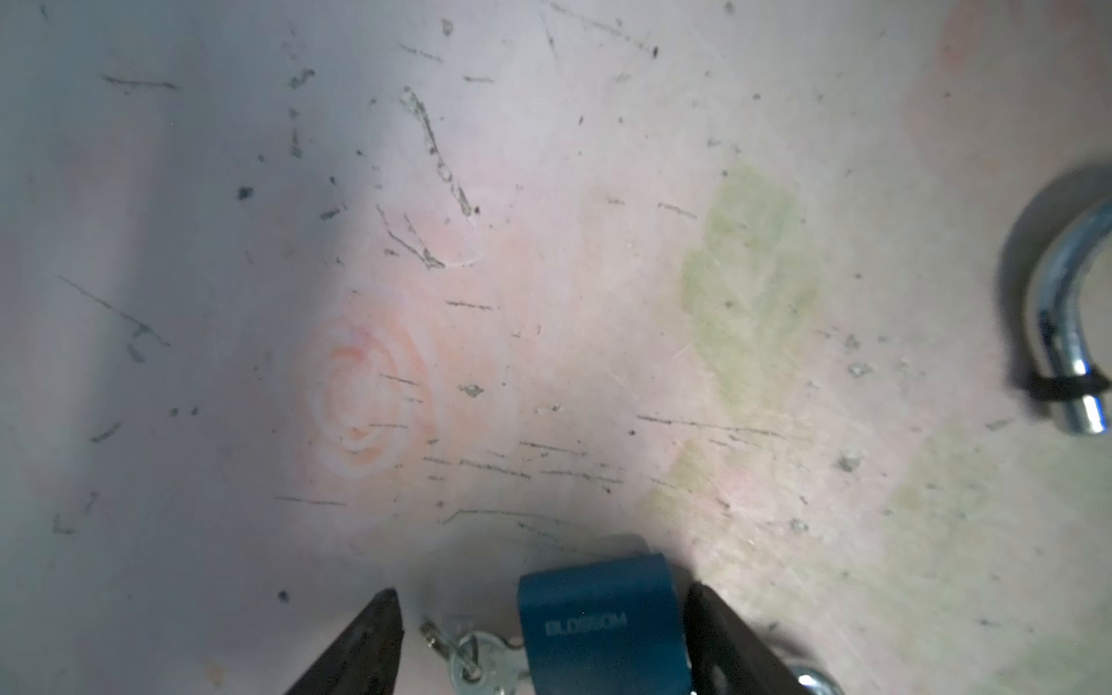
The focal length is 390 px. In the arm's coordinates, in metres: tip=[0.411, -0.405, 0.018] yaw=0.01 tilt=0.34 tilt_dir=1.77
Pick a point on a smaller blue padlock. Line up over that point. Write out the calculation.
Smaller blue padlock: at (601, 626)
Going straight down, the gripper lands at: (537, 606)
Offset right in the picture ≈ 0.014 m
Offset up in the picture ≈ 0.004 m
Picture right, in the arm's axes = (cos(yaw), sin(yaw)) = (cos(0.01), sin(0.01)) = (1.000, 0.010)
Picture up, in the arm's axes = (-sin(yaw), cos(yaw)) = (-0.010, 1.000)
Move = offset right · picture right + offset up · picture up = 0.014 · (1.000, 0.010) + 0.004 · (-0.010, 1.000) = (0.014, 0.004) m
Target = tip + move = (0.411, -0.405) + (0.014, 0.004) = (0.425, -0.401) m
Length of the move = √(0.014² + 0.004²) = 0.015 m
Lined up before the move (within 0.02 m)? 0.015 < 0.02, so yes
